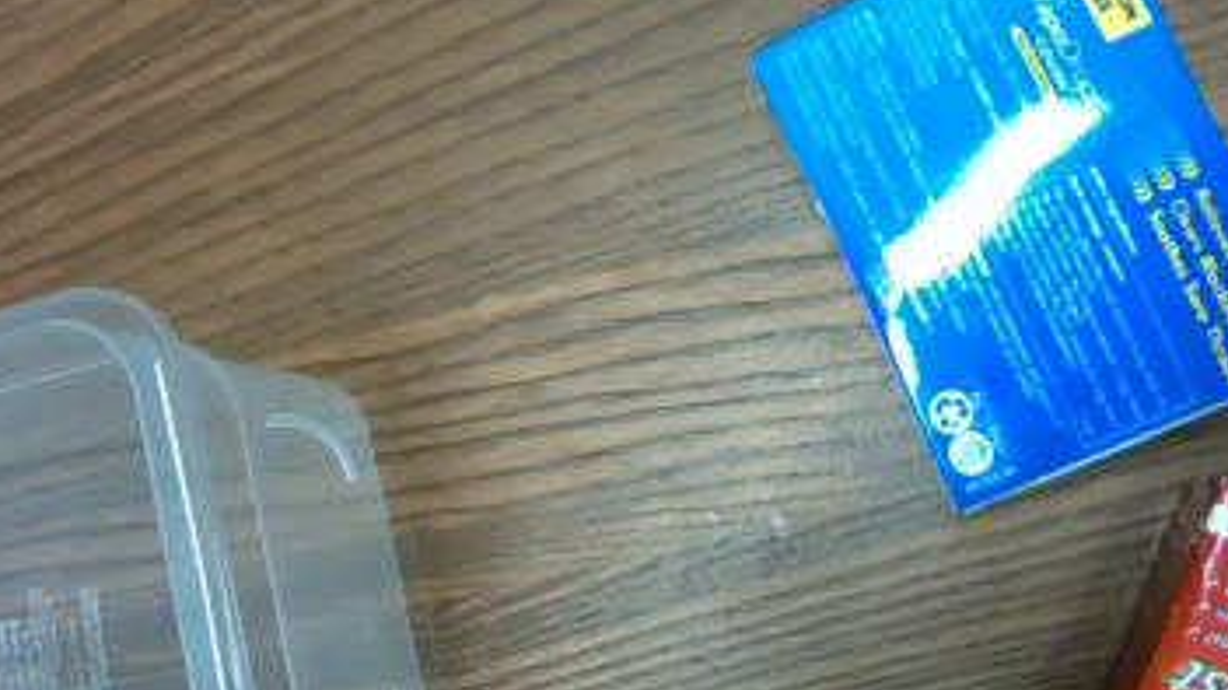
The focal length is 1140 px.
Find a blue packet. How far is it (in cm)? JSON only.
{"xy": [1089, 295], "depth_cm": 23.3}
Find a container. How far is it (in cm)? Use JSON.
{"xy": [15, 530], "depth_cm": 32.3}
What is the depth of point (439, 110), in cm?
30.2
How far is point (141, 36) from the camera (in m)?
0.326
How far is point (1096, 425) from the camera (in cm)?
23.2
